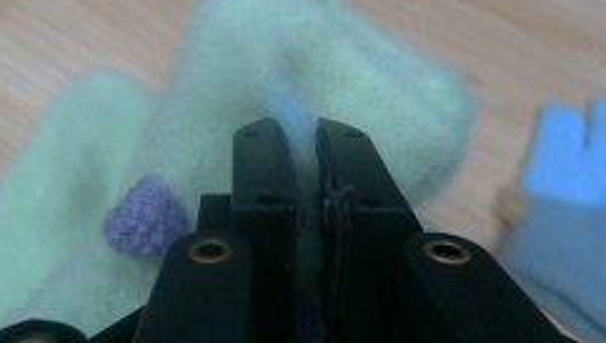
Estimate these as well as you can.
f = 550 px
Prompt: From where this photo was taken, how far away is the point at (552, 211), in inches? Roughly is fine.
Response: Maybe 9 inches.

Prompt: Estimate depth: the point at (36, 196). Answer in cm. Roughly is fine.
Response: Somewhere near 20 centimeters.

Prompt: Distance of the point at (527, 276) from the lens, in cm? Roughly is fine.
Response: Roughly 21 centimeters.

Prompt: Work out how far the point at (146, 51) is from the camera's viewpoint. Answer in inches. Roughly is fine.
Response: Maybe 10 inches.

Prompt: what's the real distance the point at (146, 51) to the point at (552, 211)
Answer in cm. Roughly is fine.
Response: Close to 20 centimeters.

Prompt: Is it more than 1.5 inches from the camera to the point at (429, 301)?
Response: yes

